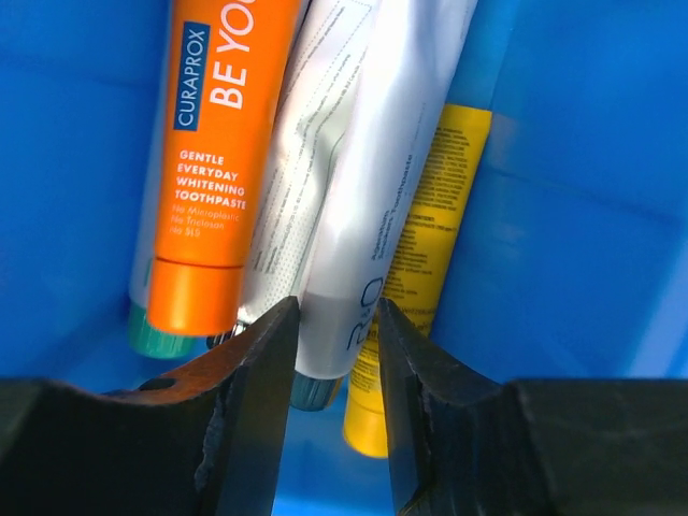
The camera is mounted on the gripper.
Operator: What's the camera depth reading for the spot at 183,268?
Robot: 4.9 inches
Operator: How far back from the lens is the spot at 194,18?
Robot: 4.8 inches
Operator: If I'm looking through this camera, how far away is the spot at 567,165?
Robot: 4.4 inches
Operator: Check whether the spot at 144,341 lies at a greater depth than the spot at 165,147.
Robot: yes
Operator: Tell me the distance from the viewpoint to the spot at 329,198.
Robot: 5.4 inches
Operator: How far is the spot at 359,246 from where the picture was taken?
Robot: 5.4 inches
